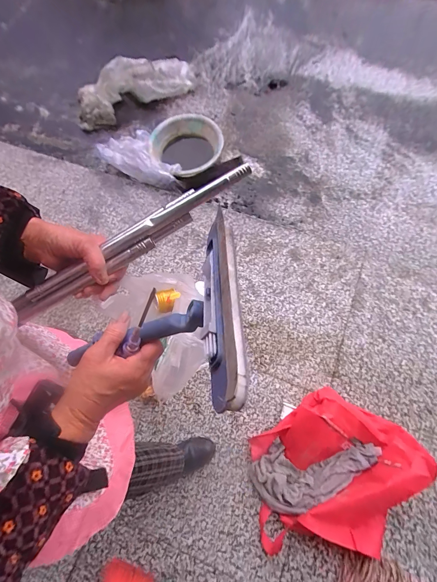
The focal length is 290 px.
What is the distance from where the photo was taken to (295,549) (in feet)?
2.979

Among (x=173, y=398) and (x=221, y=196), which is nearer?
(x=173, y=398)

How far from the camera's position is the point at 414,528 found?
906 millimetres

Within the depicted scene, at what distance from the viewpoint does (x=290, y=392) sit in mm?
1036

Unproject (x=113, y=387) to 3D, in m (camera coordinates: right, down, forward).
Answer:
(-0.118, 0.108, 0.328)

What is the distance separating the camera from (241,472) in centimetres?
97.2

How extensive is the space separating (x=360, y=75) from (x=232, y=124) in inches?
29.93

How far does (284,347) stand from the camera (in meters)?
1.087

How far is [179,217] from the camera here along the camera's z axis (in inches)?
15.64

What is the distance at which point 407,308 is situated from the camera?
112.1cm

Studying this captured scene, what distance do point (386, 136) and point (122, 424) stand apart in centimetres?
171.5

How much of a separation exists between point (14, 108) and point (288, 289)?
162.1 cm

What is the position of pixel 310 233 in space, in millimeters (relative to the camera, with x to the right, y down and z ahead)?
(384, -240, 1229)

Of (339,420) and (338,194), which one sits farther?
(338,194)

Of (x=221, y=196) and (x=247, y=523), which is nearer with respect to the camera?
(x=247, y=523)

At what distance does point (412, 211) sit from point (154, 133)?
1.235 metres

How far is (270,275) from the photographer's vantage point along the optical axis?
3.845 feet

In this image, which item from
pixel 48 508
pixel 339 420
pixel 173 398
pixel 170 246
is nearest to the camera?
pixel 48 508

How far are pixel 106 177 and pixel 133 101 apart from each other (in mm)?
450

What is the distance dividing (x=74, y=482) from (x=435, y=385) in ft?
3.848

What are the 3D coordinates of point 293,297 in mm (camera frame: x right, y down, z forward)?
(293, 26, 1142)

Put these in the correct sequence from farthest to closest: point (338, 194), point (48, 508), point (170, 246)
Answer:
point (338, 194) > point (170, 246) > point (48, 508)

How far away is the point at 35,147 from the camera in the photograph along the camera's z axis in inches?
56.39
